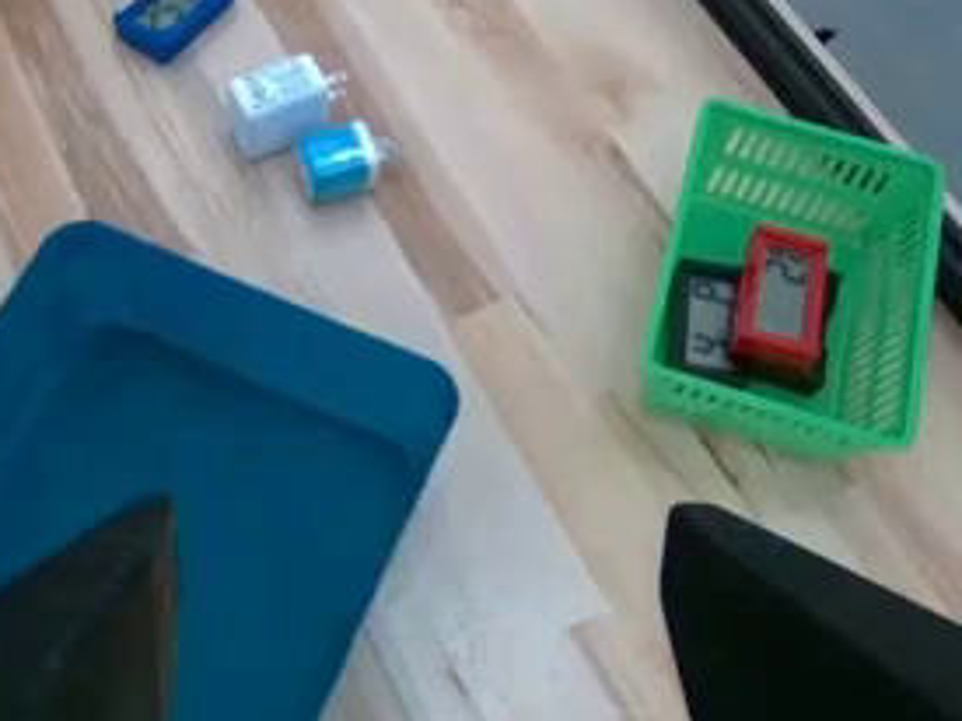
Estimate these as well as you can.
From where the picture was taken, the small red rectangle near (788, 257) is about 52.1 centimetres away.
The real width of the basket near (788, 173) is roughly 11.4 centimetres.
In camera coordinates, the basket near (788, 173) has a depth of 54.5 centimetres.
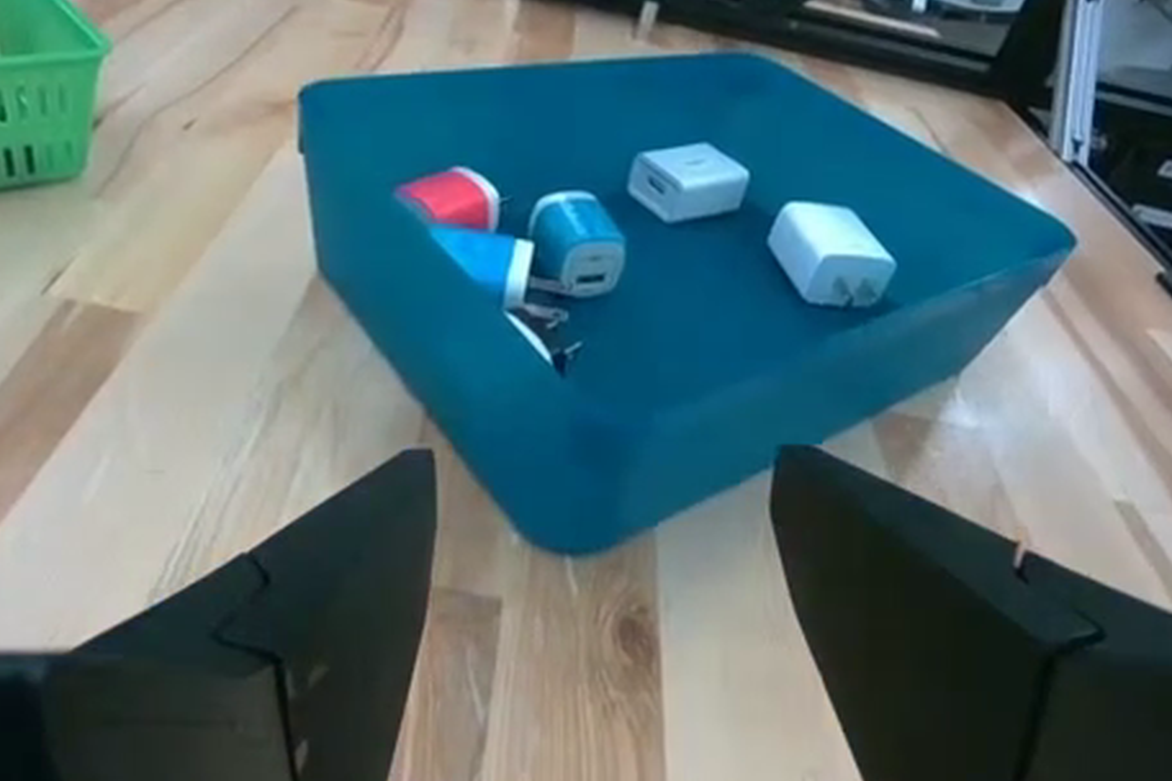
From where the picture was taken, the white charger block near (834, 258) is about 35.9 centimetres away.
The real width of the white charger block near (834, 258) is roughly 5.9 centimetres.
